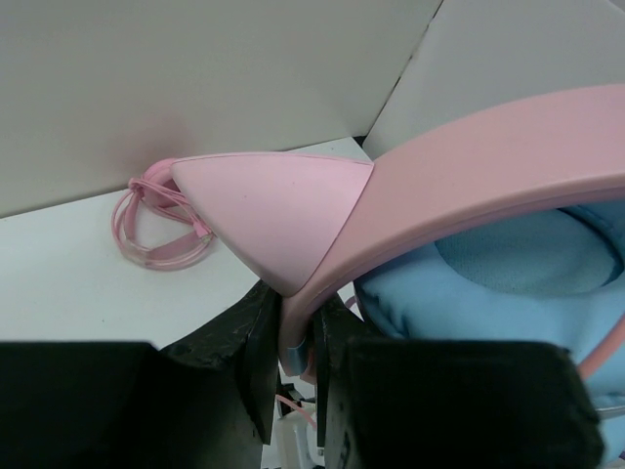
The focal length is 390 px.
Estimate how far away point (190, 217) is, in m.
0.68
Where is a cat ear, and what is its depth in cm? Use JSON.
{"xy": [278, 207], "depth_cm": 9.5}
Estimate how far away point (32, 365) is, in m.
0.03
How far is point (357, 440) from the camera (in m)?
0.03
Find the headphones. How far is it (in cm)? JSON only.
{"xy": [154, 191], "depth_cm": 67.2}
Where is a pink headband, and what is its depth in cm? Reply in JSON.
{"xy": [311, 222], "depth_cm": 9.4}
